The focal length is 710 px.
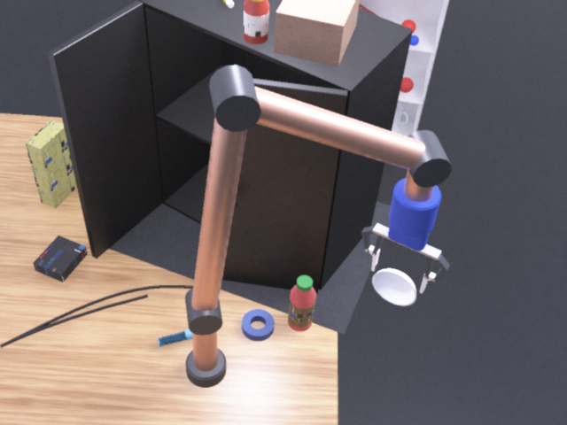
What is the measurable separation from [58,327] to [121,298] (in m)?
0.14

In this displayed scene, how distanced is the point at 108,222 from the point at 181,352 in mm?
330

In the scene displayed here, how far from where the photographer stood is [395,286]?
129.4 centimetres

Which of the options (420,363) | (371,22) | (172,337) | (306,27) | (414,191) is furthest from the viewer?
(420,363)

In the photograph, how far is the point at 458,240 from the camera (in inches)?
113.79

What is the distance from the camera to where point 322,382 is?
1.36 meters

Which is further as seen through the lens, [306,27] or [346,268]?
[346,268]

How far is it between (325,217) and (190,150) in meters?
0.47

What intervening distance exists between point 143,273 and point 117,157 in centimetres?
26.0

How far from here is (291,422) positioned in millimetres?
1302

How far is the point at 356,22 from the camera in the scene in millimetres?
1281

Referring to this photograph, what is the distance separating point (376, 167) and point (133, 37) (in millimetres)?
548

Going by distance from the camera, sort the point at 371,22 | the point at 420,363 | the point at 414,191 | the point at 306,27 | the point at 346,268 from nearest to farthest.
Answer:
the point at 414,191
the point at 306,27
the point at 371,22
the point at 346,268
the point at 420,363

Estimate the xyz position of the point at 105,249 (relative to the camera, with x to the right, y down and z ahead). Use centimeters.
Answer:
(-38.8, 8.0, 155.1)

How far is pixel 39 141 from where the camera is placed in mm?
1522

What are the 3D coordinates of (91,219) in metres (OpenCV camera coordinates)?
(-0.393, 0.014, 1.457)

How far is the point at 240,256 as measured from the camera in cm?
145.2

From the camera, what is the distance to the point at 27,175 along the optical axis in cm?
170.8

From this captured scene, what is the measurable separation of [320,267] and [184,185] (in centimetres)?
44.2

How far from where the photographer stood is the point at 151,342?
1.41 meters

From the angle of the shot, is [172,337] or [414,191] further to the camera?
[172,337]

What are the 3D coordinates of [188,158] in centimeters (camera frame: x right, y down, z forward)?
(-22.4, -12.6, 166.7)

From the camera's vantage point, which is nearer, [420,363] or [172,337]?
[172,337]
